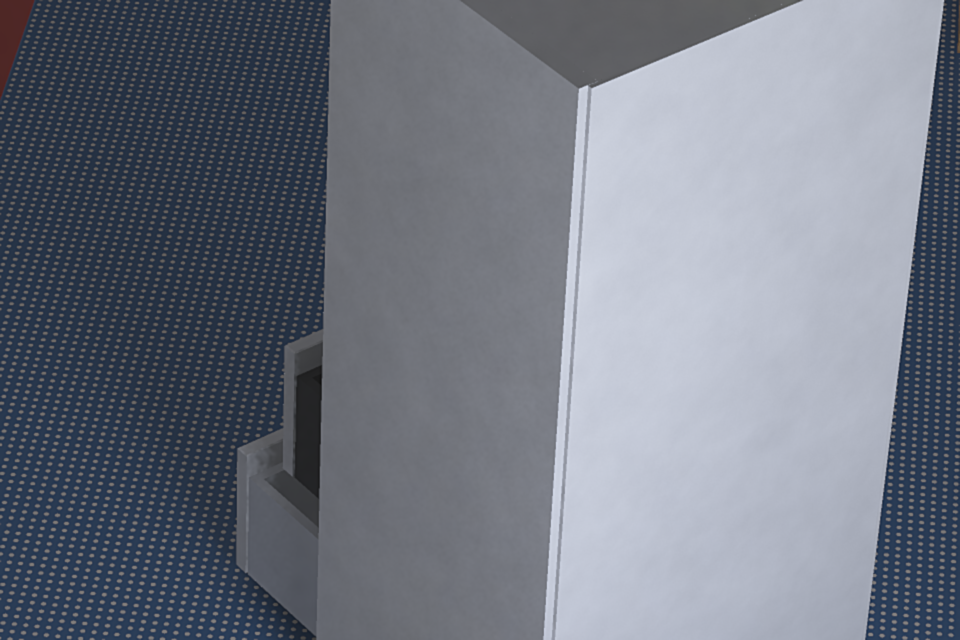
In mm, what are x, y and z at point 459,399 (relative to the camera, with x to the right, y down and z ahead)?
(-14, 53, 2936)

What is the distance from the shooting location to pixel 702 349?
114.13 inches

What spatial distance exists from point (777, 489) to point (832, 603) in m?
0.153

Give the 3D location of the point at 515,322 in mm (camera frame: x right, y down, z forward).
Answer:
(23, 2, 2844)

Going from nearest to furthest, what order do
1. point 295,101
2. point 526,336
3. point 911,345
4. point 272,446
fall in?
point 526,336, point 272,446, point 911,345, point 295,101

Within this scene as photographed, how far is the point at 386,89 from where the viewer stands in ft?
9.414

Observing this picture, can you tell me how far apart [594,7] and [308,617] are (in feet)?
2.265

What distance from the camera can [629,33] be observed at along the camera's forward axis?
2.739 metres

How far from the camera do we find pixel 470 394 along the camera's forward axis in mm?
2922

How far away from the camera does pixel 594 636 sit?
9.806 feet

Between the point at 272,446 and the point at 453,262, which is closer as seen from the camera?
the point at 453,262

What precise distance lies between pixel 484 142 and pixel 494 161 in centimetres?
1.4

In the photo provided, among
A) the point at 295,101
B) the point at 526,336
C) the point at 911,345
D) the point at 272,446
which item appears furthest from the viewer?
the point at 295,101

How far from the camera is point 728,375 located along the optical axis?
9.620ft

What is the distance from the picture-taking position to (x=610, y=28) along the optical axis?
8.998 ft

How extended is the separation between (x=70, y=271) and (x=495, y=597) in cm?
77.5

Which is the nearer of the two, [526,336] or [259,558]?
[526,336]

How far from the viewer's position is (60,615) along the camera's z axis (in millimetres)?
3305

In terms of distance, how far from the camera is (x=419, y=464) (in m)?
3.010

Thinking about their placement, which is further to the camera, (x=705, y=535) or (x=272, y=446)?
(x=272, y=446)

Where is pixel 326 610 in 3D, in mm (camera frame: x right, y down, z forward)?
(-111, 210, 3196)

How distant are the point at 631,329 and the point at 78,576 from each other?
669 millimetres

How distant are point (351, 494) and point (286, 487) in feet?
0.646
